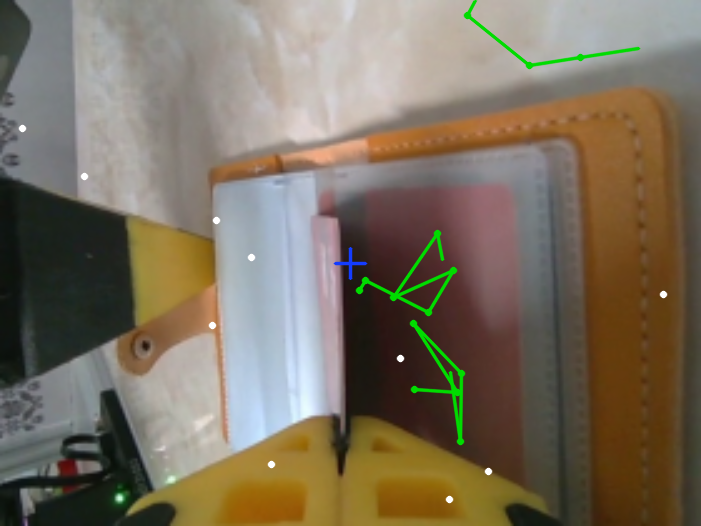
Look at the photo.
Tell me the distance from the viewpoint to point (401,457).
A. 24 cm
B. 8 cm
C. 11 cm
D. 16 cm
B
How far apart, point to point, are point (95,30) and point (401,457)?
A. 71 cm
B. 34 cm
B
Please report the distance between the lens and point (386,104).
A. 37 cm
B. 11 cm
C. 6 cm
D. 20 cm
B
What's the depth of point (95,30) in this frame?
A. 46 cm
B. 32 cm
B
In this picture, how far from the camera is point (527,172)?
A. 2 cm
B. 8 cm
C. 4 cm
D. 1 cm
B
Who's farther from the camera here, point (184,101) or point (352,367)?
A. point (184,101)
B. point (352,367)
A
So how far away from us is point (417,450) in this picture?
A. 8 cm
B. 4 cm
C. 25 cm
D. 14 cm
A
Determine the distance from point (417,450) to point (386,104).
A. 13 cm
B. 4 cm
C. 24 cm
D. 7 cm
D
